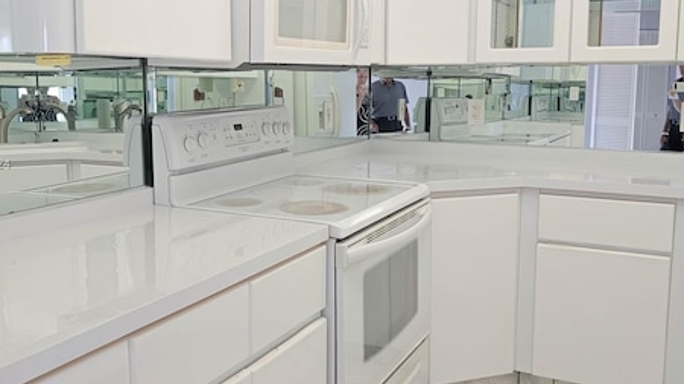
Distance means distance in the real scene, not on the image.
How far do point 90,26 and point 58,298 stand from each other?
510 mm

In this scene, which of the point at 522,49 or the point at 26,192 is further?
the point at 522,49

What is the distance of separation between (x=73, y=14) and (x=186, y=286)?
1.79 feet

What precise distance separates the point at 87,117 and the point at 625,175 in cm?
186

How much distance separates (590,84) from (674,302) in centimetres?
94

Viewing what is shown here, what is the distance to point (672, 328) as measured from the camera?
2246 mm

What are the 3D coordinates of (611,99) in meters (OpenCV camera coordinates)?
(1.07, -0.37, 2.68)

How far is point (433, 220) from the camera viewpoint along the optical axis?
89.6 inches

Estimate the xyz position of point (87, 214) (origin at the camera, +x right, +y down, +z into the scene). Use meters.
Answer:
(-0.63, 0.06, 1.60)

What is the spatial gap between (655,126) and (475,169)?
0.73 meters

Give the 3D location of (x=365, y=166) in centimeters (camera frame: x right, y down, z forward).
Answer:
(9, -10, 263)

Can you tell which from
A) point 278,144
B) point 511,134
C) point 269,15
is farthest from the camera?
point 511,134

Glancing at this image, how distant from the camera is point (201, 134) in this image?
188cm

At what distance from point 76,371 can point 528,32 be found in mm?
2146

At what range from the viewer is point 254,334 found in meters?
1.33

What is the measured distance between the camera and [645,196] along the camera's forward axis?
2202 millimetres

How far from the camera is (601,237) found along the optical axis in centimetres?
227

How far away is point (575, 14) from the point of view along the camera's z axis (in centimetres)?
248

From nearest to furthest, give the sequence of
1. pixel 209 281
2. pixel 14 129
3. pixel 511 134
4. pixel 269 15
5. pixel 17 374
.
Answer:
pixel 17 374 → pixel 209 281 → pixel 14 129 → pixel 269 15 → pixel 511 134

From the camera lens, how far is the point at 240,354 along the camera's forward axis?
1.28 meters

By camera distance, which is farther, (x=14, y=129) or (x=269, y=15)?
(x=269, y=15)

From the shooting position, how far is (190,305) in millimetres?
1140
